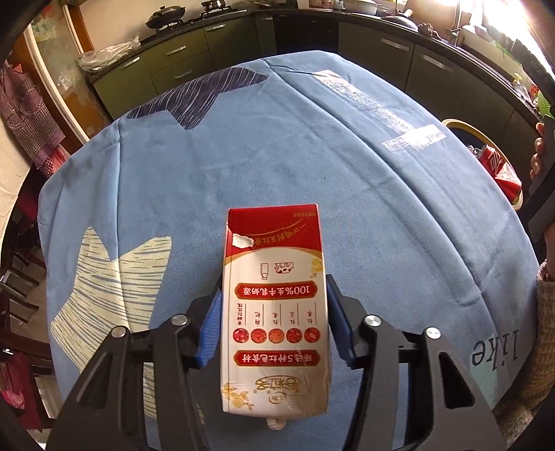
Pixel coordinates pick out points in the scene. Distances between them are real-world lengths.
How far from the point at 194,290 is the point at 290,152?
14.4 centimetres

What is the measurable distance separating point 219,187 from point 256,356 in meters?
0.140

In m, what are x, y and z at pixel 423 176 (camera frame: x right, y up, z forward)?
(0.144, 0.049, 0.166)

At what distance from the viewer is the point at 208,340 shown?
7.4 centimetres

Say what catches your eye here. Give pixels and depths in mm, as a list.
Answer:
- blue tablecloth (312,156): 186 mm
- milk carton (274,312): 93 mm

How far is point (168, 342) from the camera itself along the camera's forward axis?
0.062 m

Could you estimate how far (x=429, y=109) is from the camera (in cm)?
54.3

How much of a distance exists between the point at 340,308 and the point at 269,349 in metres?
0.036

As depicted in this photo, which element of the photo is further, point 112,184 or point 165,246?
point 112,184

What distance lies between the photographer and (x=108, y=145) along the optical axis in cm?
23.6

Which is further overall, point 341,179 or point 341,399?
point 341,179

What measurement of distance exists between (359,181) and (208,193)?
0.427 feet

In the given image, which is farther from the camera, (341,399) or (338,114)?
(338,114)

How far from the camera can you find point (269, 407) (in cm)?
6.9

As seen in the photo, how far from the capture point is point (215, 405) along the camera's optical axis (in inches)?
3.87

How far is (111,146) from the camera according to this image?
0.235m

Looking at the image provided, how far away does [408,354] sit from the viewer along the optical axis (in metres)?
0.061

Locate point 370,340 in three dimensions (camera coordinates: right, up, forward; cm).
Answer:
(3.6, -4.3, 6.7)
